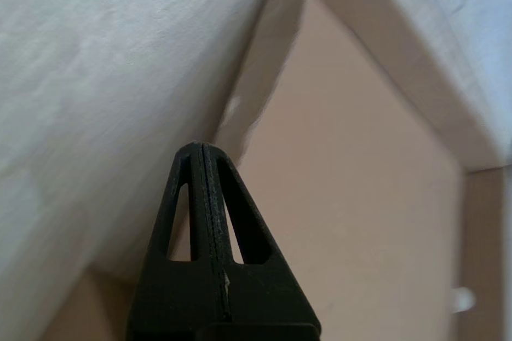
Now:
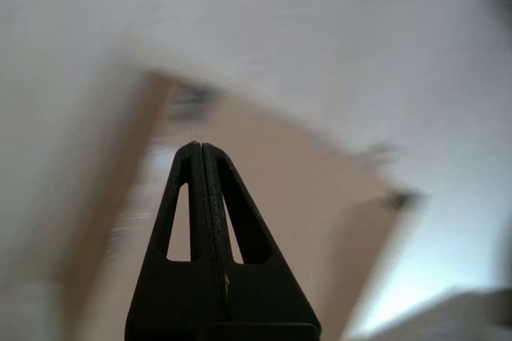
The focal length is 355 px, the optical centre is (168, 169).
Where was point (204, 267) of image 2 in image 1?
on the gripper
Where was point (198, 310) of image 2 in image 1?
on the gripper
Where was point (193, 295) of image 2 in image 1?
on the gripper
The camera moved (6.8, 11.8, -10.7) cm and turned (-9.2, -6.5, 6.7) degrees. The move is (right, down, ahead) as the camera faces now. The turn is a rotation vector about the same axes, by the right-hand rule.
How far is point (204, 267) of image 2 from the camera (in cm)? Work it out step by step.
Same point in image 1: it moves with the camera, so can't triangulate
Depth by eye ≈ 8.1 cm
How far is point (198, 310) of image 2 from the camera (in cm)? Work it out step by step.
Same point in image 1: it moves with the camera, so can't triangulate
Depth by eye ≈ 7.2 cm
